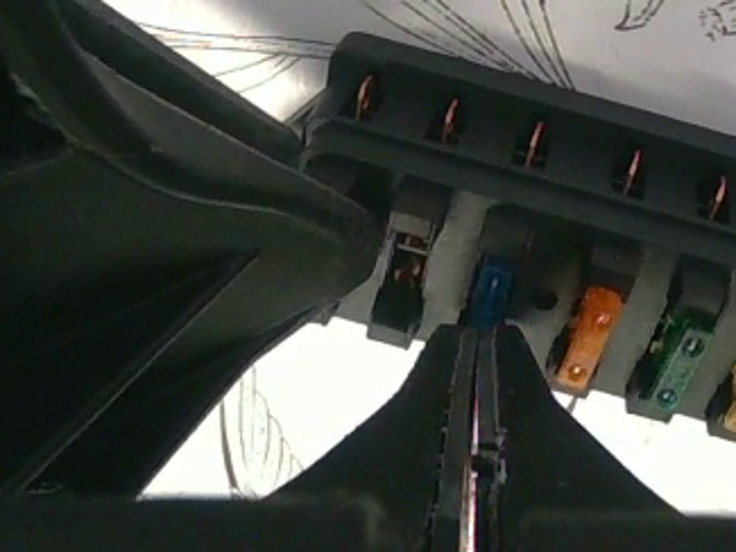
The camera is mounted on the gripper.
Q: Say whether the spot at (57, 317) sits closer to the lens than the blue fuse at (490, 288) does.
Options: No | Yes
A: Yes
Q: How far do you reckon the fuses at (589, 335) is from the blue fuse at (490, 288)?
A: 1.8 centimeters.
Q: Is it the case that the fuses at (589, 335) is closer to the camera than the spot at (506, 458)?
Options: No | Yes
A: No
